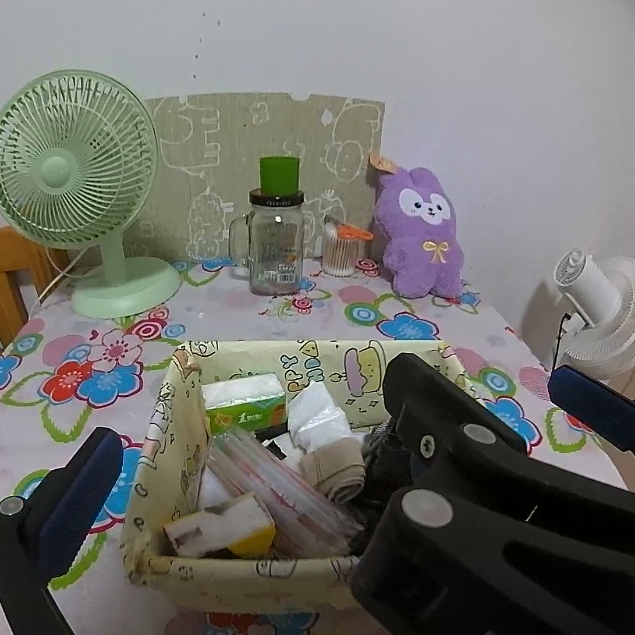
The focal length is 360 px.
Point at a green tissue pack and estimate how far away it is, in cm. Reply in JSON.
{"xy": [247, 406], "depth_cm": 22.2}
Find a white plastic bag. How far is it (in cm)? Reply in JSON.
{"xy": [319, 418], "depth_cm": 22.3}
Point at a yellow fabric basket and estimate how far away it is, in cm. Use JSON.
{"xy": [261, 581], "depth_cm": 11.2}
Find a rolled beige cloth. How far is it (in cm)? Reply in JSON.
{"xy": [333, 475], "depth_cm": 18.0}
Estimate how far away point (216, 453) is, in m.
0.205
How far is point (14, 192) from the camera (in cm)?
31.0
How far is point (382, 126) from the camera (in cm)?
49.6
